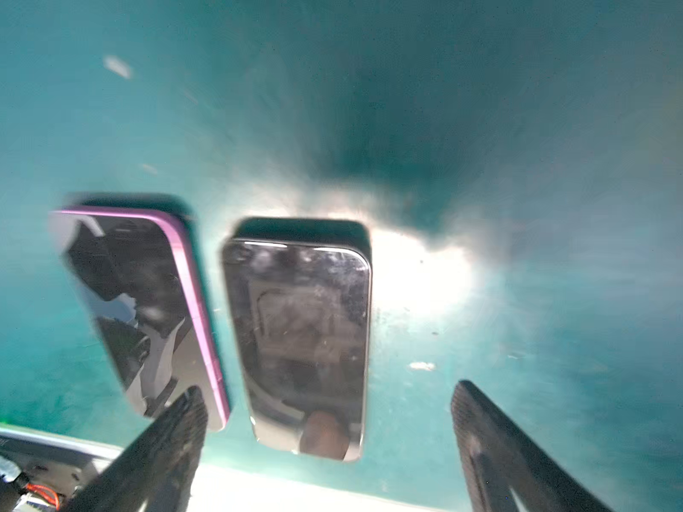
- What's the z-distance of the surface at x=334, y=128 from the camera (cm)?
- 11.1 centimeters
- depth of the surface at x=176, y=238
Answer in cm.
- 13.4 centimeters
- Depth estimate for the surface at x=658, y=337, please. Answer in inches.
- 5.5 inches
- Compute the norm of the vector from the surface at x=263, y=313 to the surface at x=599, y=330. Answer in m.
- 0.158 meters
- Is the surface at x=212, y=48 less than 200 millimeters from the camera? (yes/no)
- yes
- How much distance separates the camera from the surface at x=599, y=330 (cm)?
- 14.1 centimeters
